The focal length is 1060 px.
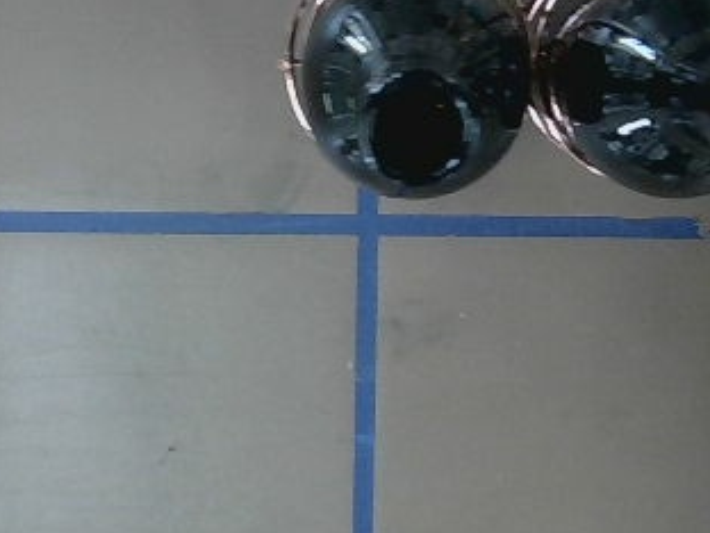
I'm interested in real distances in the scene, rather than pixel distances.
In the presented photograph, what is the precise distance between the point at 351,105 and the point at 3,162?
249 mm

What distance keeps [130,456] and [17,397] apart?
0.061 metres

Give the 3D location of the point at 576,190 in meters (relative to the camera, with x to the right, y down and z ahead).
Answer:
(0.103, -0.035, 0.484)

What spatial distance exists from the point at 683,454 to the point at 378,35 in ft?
0.969

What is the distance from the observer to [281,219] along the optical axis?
0.495 m

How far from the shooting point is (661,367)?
497 millimetres

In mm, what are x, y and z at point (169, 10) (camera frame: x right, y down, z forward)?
(-83, -115, 481)

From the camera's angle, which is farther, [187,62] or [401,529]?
[401,529]

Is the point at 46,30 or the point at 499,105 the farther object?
the point at 46,30

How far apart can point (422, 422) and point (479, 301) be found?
0.213 ft

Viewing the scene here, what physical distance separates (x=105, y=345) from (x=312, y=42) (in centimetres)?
23.9

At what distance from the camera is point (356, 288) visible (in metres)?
0.499

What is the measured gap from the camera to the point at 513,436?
50.7cm

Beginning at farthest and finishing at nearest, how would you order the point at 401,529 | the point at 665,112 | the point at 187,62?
the point at 401,529 → the point at 187,62 → the point at 665,112

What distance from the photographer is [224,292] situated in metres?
0.503

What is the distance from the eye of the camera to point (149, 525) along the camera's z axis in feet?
1.726

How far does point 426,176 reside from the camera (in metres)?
0.233

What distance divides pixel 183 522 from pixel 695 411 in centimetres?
25.4

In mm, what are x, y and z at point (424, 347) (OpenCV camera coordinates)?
(33, 38, 502)

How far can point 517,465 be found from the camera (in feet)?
1.673

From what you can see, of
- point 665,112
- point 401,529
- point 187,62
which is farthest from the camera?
point 401,529

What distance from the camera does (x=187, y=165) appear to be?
0.493 metres

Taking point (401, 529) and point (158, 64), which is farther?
point (401, 529)
